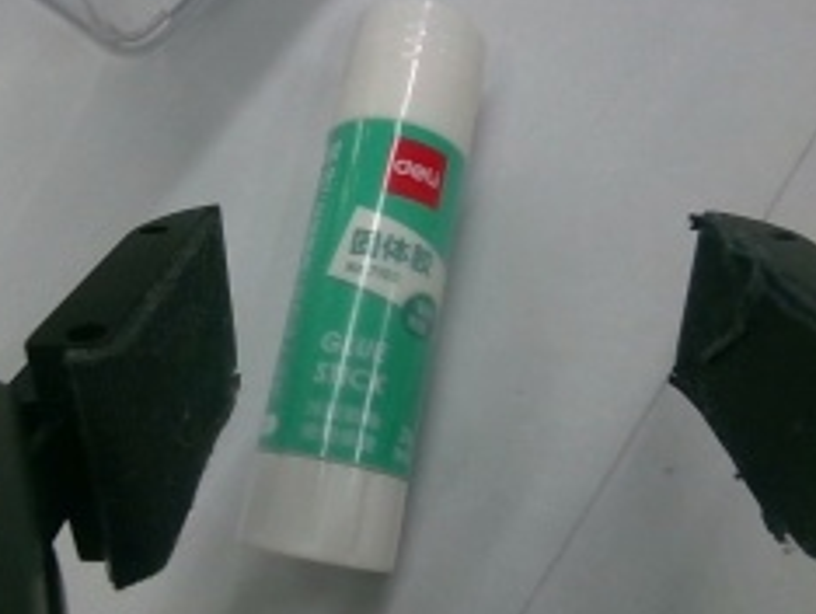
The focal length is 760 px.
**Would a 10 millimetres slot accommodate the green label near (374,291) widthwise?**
No

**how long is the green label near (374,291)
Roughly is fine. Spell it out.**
Fifty-six millimetres

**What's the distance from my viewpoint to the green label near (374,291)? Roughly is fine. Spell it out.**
One hundred eighteen millimetres

